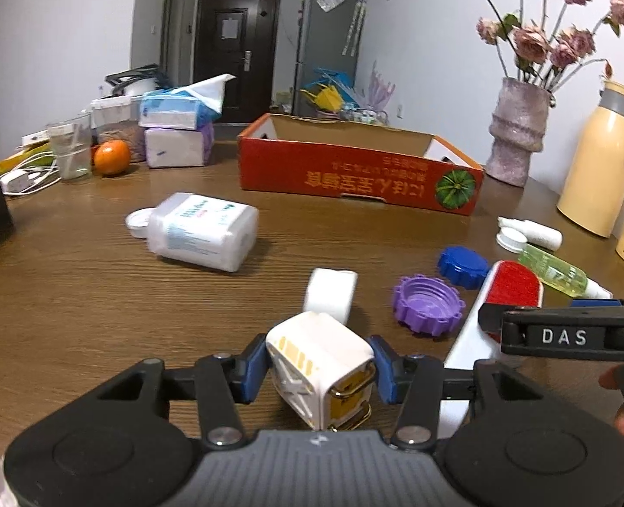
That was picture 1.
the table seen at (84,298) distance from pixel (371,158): 34.2 cm
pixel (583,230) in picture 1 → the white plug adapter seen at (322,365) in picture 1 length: 63.8 cm
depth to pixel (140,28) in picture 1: 199.9 cm
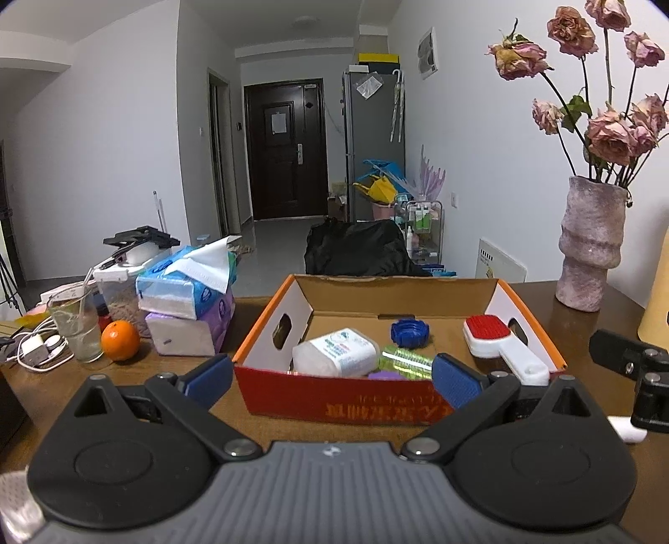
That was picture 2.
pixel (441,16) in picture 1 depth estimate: 122.6 cm
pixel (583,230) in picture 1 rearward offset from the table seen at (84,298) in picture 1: 25.1 cm
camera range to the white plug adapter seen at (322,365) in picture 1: 11.9 cm
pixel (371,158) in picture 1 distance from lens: 38.1 cm
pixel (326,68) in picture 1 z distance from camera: 270.0 cm
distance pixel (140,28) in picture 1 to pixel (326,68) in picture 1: 177.0 cm
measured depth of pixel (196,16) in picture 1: 344.2 cm
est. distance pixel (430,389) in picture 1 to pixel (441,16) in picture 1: 180.8 cm
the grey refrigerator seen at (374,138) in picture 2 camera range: 269.7 cm
